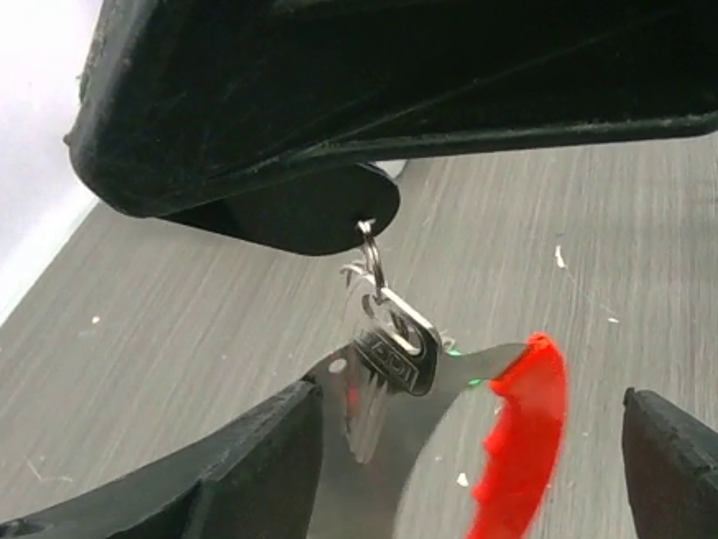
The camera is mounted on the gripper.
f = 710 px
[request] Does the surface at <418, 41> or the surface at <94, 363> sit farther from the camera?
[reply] The surface at <94, 363>
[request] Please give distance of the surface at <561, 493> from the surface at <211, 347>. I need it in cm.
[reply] 34.8 centimetres
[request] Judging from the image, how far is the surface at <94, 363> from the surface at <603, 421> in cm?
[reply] 46.8 centimetres
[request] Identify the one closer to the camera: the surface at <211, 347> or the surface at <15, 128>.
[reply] The surface at <211, 347>
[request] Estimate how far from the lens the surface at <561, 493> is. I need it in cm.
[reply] 47.4 centimetres
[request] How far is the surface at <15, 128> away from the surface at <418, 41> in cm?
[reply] 85.6 centimetres
